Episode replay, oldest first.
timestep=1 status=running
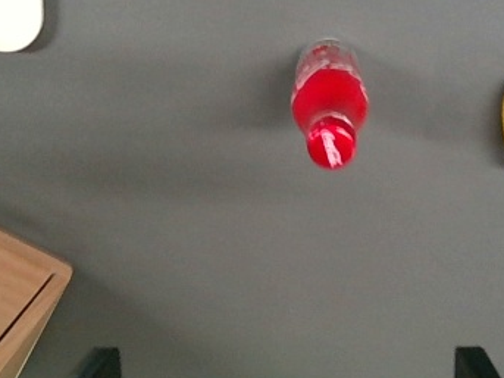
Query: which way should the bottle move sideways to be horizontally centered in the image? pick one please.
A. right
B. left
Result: B
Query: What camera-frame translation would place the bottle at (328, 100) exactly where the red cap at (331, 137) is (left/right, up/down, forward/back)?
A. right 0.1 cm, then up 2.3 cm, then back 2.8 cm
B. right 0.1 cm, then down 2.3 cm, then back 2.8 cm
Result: B
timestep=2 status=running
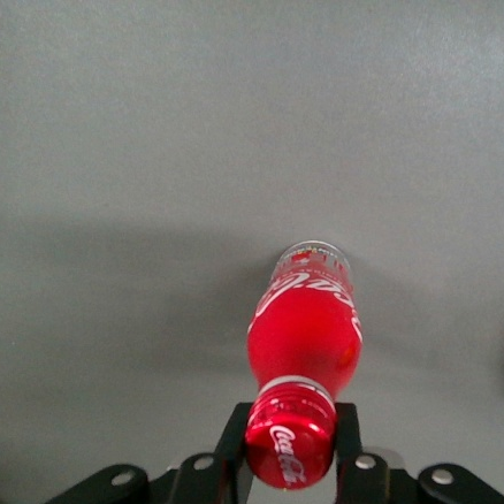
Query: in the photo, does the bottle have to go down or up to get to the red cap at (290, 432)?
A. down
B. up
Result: A
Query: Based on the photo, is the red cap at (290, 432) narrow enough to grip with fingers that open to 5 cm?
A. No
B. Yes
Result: B
